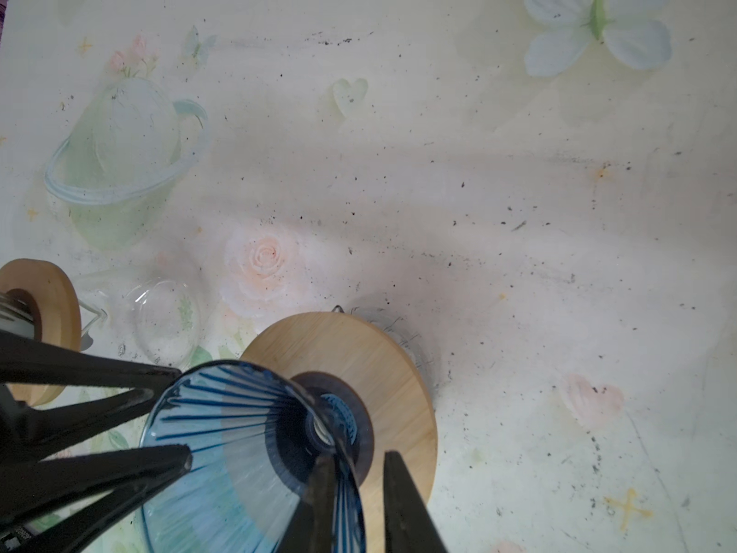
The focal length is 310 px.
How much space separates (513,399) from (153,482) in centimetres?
22.2

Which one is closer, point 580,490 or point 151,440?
point 151,440

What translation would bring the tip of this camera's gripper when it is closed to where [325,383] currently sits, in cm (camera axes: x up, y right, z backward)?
(0.4, -1.8, -6.3)

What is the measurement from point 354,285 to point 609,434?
207 millimetres

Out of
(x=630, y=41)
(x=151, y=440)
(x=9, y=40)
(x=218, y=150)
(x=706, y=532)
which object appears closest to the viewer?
(x=151, y=440)

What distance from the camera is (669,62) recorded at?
22.0 centimetres

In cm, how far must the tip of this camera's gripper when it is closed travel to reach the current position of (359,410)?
5.7

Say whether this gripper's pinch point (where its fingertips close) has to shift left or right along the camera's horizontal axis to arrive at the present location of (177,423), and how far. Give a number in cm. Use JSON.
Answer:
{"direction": "left", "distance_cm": 7.6}

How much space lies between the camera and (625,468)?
0.21 metres

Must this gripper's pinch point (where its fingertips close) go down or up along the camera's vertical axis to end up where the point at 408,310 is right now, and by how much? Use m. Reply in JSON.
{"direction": "up", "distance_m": 0.028}

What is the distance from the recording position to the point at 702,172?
0.687 feet

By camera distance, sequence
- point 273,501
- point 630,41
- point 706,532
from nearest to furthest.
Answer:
1. point 273,501
2. point 706,532
3. point 630,41

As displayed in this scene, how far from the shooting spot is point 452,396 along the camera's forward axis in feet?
0.79

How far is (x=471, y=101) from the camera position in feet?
0.83

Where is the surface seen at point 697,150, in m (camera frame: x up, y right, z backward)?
(0.075, 0.211, -0.211)

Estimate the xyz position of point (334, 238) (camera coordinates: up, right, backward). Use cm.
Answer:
(3.1, -3.2, -27.9)

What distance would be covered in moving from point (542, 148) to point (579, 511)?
241 mm

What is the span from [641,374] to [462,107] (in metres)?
0.22

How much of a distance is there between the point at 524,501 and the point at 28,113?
0.73m

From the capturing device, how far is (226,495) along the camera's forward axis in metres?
0.14

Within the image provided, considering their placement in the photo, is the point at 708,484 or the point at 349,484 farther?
the point at 708,484

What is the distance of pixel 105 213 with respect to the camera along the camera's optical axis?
369 mm

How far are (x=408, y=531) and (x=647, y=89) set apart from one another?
293 millimetres

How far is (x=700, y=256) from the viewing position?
205 millimetres

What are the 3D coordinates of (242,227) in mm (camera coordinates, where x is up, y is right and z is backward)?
(44, -127, -309)

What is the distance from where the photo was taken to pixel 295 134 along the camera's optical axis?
300mm

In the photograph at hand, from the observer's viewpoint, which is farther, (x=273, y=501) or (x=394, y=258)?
(x=394, y=258)
